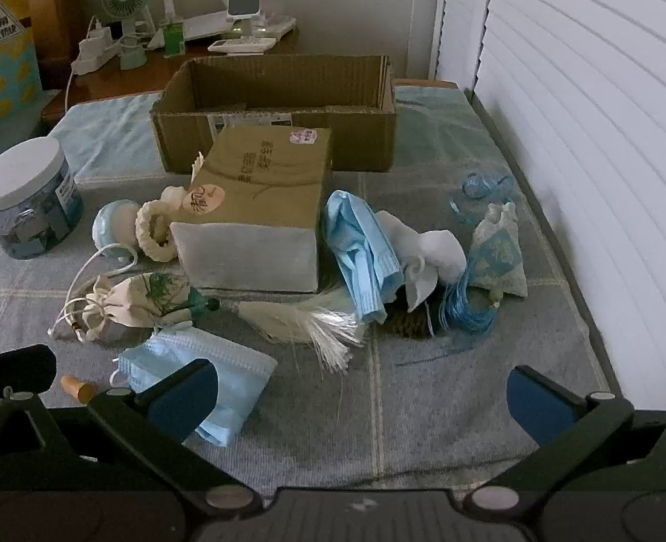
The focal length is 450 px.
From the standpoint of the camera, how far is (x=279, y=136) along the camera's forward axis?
34.4cm

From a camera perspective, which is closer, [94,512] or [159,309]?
[94,512]

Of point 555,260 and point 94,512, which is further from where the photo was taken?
point 555,260

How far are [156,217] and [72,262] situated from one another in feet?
0.319

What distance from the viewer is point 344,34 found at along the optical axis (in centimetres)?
100.1

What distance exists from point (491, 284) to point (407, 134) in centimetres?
22.2

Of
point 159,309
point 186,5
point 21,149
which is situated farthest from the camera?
point 186,5

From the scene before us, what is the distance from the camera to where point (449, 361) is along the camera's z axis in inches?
10.50

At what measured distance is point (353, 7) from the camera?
0.948 m

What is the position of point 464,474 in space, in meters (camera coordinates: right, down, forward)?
(0.068, 0.108, 0.214)

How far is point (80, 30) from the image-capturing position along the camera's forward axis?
0.843 meters

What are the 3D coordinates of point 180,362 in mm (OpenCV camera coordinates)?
(-86, 51, 242)

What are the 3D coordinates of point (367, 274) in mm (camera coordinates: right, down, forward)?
(20, 2, 269)

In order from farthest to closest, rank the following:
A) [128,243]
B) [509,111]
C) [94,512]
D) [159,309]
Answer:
1. [509,111]
2. [128,243]
3. [159,309]
4. [94,512]

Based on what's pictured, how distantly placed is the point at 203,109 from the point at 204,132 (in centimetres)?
13.1

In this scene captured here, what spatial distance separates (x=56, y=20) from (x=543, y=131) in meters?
0.973

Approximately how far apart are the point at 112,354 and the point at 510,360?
0.261 metres

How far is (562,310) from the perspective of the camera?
0.291m

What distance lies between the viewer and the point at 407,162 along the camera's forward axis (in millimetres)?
418

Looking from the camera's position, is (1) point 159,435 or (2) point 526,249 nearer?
(1) point 159,435

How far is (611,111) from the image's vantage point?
0.260 meters

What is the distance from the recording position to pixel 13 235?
329 mm

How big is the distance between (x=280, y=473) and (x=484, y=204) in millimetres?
266
